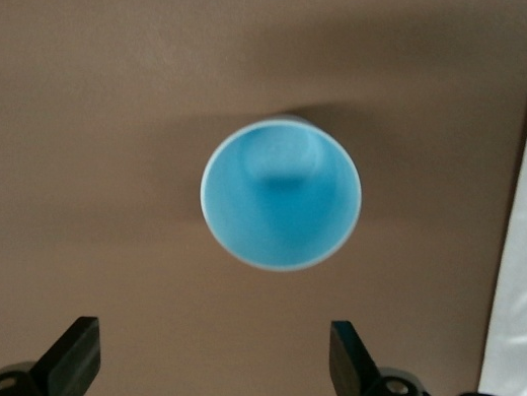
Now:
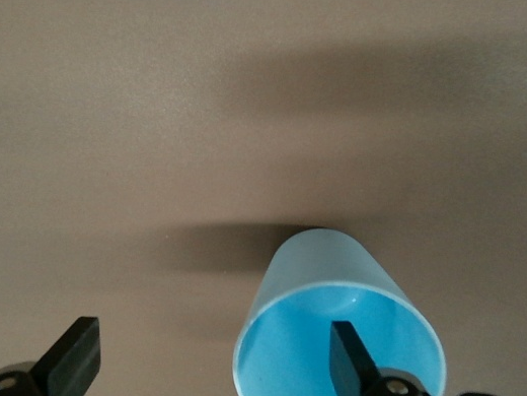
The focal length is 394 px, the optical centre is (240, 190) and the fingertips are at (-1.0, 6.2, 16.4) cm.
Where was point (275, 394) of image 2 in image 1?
[236, 228]
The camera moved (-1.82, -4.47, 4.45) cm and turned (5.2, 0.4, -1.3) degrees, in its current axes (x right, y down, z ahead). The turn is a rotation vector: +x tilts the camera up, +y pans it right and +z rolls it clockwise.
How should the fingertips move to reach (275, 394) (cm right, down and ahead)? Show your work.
Match in image 1: (236, 228)
Lens distortion: small
Without the rotation = (236, 228) rotated by (-5.2, -0.4, 1.3) degrees = (232, 264)
Parallax in y = 264 − 394 = -130 px
Pixels from centre = 264 − 190 = 74 px
Depth = (focal length × move down − pixels from centre × move ahead) / parallax = (394 × (-4.47) − 74 × 4.45) / (-130) = (-1761.18 − 329.3) / (-130) = -2090.48 / (-130) = 16.1 cm
Right of the camera = (x − centre x) × depth / focal length = (275 − 240) × 16.1 / 394 = 1.4 cm
Down from the camera = (y − centre y) × depth / focal length = (394 − 190) × 16.1 / 394 = 8.3 cm
Offset = (right, down, depth) − fingertips = (1.4, 8.3, 16.1) − (-1.0, 6.2, 16.4) = (2.4, 2.1, -0.3) cm
Between the fingers? no
